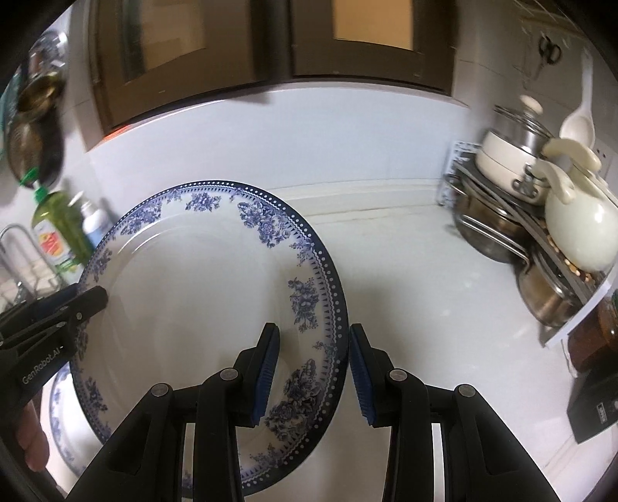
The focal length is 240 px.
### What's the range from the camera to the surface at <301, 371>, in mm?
Approximately 102 millimetres.

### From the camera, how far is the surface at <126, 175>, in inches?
Approximately 11.9 inches.

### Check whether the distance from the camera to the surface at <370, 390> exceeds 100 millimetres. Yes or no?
No.

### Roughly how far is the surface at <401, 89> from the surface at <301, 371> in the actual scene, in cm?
Approximately 44.1 centimetres.

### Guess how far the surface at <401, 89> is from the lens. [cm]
Approximately 30.8 centimetres.

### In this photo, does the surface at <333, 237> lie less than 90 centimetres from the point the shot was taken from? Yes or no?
Yes.

